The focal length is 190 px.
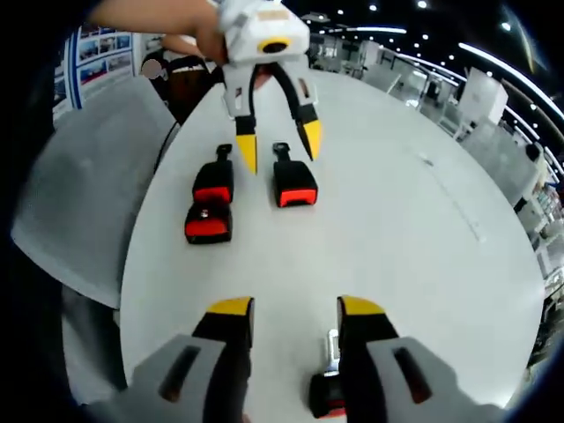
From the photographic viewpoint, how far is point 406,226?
8.96 inches

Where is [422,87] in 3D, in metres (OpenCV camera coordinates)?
(3.656, -3.487, 3.141)

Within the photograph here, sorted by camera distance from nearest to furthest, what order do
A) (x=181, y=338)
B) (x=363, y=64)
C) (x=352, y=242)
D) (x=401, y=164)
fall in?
(x=181, y=338) < (x=352, y=242) < (x=401, y=164) < (x=363, y=64)

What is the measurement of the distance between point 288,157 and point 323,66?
570.9 centimetres

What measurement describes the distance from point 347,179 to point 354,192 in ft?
0.10

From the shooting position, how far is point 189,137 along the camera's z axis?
1.110 ft

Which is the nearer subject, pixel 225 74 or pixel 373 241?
pixel 225 74

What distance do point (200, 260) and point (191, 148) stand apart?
241 millimetres

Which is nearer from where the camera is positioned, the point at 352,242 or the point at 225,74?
the point at 225,74

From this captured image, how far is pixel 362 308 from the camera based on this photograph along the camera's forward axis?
0.09m

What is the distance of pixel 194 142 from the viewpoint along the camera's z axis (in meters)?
0.33

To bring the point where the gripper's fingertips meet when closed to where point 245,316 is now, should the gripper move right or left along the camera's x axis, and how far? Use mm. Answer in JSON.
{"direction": "left", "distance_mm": 25}

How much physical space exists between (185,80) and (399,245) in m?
1.51

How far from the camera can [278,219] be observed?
0.716ft

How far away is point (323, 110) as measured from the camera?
0.49m

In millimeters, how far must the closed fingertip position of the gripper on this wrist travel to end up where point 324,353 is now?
66

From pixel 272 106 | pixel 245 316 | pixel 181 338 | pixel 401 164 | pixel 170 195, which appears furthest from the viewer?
pixel 272 106

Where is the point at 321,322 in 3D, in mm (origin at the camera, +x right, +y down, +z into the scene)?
(30, 97, 148)

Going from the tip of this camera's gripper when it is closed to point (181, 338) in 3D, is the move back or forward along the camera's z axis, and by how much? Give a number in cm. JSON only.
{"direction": "back", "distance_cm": 7.1}

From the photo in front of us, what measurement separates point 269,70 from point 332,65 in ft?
18.95

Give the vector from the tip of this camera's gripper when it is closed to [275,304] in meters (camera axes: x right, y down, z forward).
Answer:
(-0.016, 0.019, 0.031)

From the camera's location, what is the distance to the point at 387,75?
1.06 meters

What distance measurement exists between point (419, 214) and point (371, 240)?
0.12m

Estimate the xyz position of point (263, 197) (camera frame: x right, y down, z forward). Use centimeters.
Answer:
(-3.2, -2.3, 23.9)

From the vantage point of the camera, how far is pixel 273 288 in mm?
167

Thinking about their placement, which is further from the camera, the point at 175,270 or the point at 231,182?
the point at 231,182

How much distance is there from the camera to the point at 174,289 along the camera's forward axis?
0.15 metres
